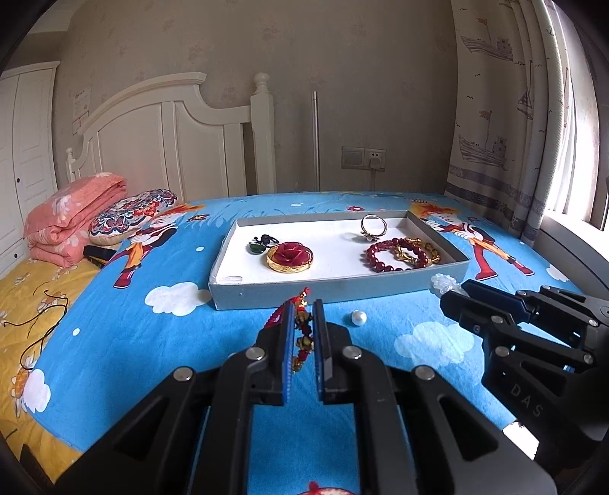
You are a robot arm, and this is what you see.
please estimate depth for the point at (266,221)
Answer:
0.360 m
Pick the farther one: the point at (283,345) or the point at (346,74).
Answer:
the point at (346,74)
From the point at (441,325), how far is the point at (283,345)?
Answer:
0.182 m
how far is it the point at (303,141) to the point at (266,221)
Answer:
0.622 m
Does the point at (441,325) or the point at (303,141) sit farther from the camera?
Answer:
the point at (303,141)
